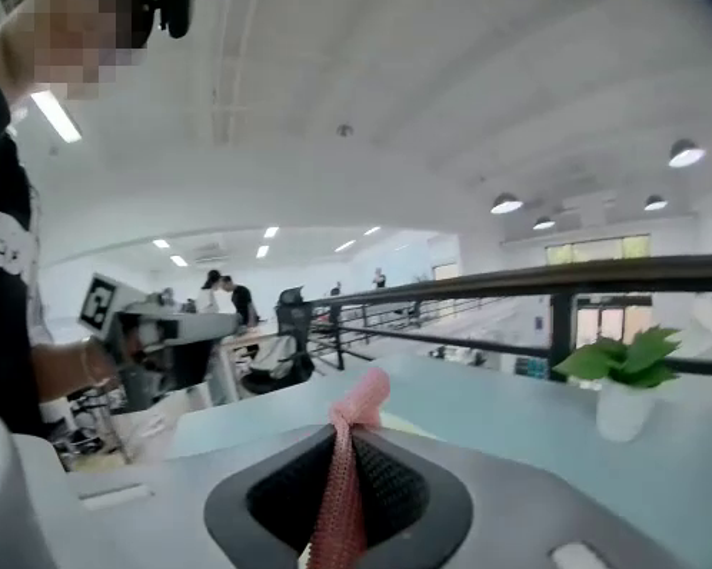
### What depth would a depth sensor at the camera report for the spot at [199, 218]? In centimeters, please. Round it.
246 centimeters

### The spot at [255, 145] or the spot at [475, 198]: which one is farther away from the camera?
The spot at [475, 198]

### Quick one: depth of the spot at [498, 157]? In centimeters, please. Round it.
410 centimeters

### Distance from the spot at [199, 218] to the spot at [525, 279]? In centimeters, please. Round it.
331 centimeters

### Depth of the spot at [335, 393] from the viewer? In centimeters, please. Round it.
54 centimeters

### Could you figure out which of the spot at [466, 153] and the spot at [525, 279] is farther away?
The spot at [466, 153]

